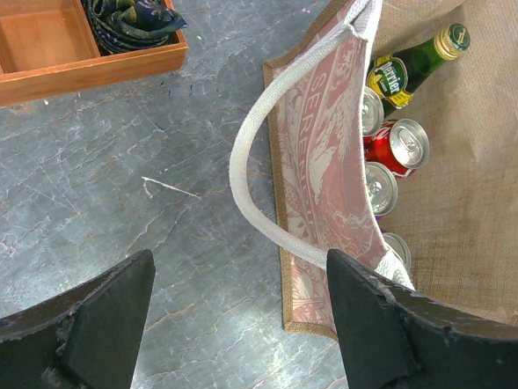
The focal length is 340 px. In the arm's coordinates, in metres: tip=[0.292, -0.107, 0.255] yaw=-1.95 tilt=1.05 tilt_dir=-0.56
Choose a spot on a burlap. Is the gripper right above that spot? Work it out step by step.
Burlap: pixel (455, 213)
Going straight down, the gripper lands at: (173, 258)
Error right in the picture ≈ 0.275 m
Error up in the picture ≈ 0.044 m
Picture right, in the arm's axes = (cos(yaw), sin(yaw)) = (cos(-1.95), sin(-1.95)) = (-0.370, -0.929)
Picture up, in the arm's axes = (-sin(yaw), cos(yaw)) = (0.929, -0.370)
Move = error right · picture right + error up · picture up = 0.275 · (-0.370, -0.929) + 0.044 · (0.929, -0.370) = (-0.061, -0.272) m
New position = tip + move = (0.292, -0.107) + (-0.061, -0.272) = (0.231, -0.379) m
Distance to move = √((-0.061)² + (-0.272)²) = 0.279 m
Lined up (within 0.02 m)? 0.279 ≥ 0.02, so no
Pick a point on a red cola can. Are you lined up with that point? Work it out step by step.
Red cola can: pixel (399, 145)
Going straight down, the gripper lands at: (173, 258)
Error right in the picture ≈ 0.213 m
Error up in the picture ≈ 0.113 m
Picture right, in the arm's axes = (cos(yaw), sin(yaw)) = (cos(-1.95), sin(-1.95)) = (-0.370, -0.929)
Picture up, in the arm's axes = (-sin(yaw), cos(yaw)) = (0.929, -0.370)
Move = error right · picture right + error up · picture up = 0.213 · (-0.370, -0.929) + 0.113 · (0.929, -0.370) = (0.026, -0.240) m
New position = tip + move = (0.292, -0.107) + (0.026, -0.240) = (0.318, -0.347) m
Distance to move = √(0.026² + (-0.240)²) = 0.241 m
Lined up (within 0.02 m)? 0.241 ≥ 0.02, so no
